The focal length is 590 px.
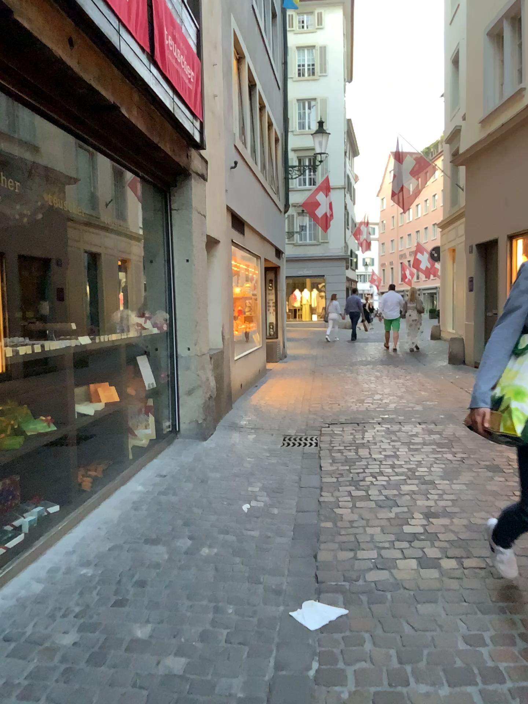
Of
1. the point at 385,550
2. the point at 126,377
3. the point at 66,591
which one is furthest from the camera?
the point at 126,377

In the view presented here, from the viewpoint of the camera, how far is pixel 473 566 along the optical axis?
113 inches

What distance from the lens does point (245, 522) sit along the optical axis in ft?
11.8

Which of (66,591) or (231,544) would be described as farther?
(231,544)

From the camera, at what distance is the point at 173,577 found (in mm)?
2832

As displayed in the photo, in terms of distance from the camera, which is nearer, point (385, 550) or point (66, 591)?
point (66, 591)

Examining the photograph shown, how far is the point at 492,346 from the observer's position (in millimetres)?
2256

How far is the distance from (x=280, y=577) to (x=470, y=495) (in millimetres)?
1635

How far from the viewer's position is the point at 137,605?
257 centimetres

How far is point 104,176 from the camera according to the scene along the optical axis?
4383 mm

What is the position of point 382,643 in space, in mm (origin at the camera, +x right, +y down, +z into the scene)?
(459, 1150, 2264)

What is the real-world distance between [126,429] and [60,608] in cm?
223

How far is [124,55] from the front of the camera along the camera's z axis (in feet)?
11.4

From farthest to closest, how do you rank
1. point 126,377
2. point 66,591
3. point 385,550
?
1. point 126,377
2. point 385,550
3. point 66,591

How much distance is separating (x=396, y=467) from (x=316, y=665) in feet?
8.50

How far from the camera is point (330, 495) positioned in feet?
13.4

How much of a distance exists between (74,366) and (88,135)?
1521 millimetres

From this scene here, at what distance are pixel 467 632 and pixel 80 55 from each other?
3.29 m

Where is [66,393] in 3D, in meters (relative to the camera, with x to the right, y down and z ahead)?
(-1.18, 0.29, 3.52)

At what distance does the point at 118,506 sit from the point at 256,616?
62.1 inches

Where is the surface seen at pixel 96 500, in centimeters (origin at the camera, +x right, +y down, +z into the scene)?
(-108, 101, 381)

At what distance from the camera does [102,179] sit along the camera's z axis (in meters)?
4.36
